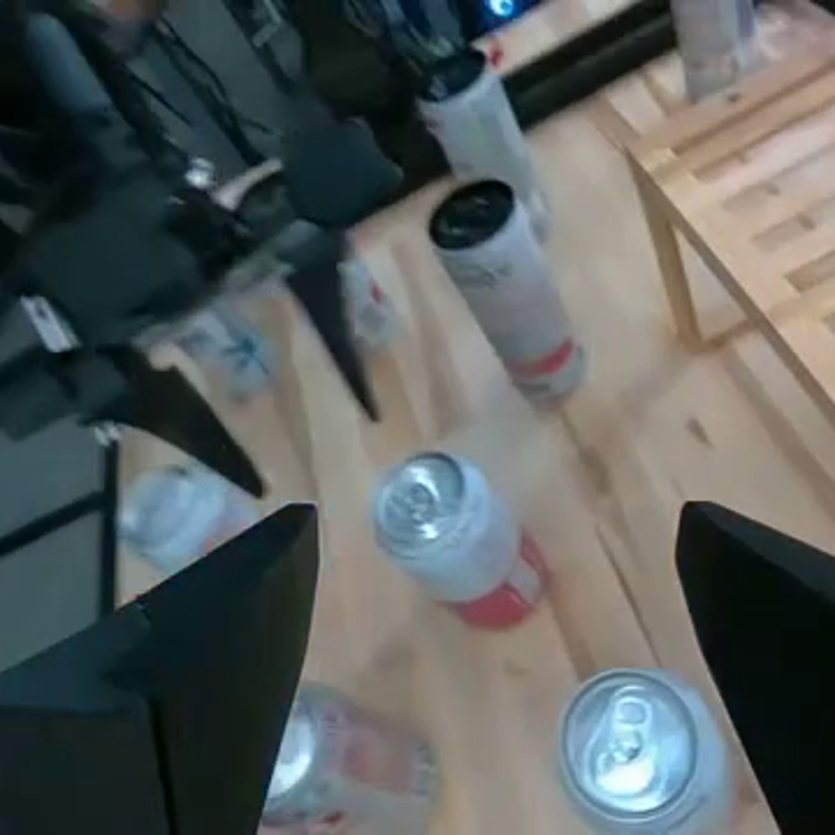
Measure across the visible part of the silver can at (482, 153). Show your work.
Real size ≈ 5.7 cm
Edges: (453, 168), (523, 133)
Apparent size = √((523 - 453)² + (168 - 133)²) = 78 px
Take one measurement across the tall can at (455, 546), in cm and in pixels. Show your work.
Real size ≈ 5.8 cm
Edges: (421, 581), (501, 501)
Apparent size = √((501 - 421)² + (581 - 501)²) = 113 px
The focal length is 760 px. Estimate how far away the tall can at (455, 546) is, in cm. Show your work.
Depth = focal length × real size / apparent size = 760 × 5.8 / 113 = 39.0 cm
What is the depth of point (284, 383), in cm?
65.2
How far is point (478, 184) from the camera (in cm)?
43.7
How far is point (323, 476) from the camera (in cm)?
57.5
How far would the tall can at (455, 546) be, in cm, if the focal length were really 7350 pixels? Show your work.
Depth = focal length × real size / apparent size = 7350 × 5.8 / 113 = 377.3 cm
